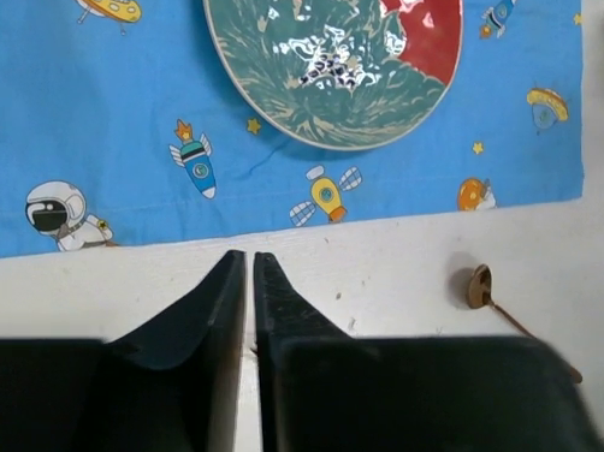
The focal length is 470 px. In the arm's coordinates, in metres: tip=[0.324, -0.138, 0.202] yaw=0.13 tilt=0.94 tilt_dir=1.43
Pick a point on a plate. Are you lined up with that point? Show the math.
Plate: at (332, 29)
Spot straight below the gripper: (164, 235)
Error right in the image ≈ 0.126 m
Error up in the image ≈ 0.153 m
Image right, in the arm's axes = (cos(yaw), sin(yaw)) = (cos(0.13), sin(0.13)) = (0.992, 0.130)
Image up, in the arm's axes = (-sin(yaw), cos(yaw)) = (-0.130, 0.992)
Move = error right × image right + error up × image up = 0.126 × (0.992, 0.130) + 0.153 × (-0.130, 0.992) = (0.105, 0.168) m
Target = tip + move = (0.324, -0.138) + (0.105, 0.168) = (0.429, 0.030) m
Length of the move = √(0.105² + 0.168²) = 0.198 m
Lined up (within 0.02 m)? 0.198 ≥ 0.02, so no
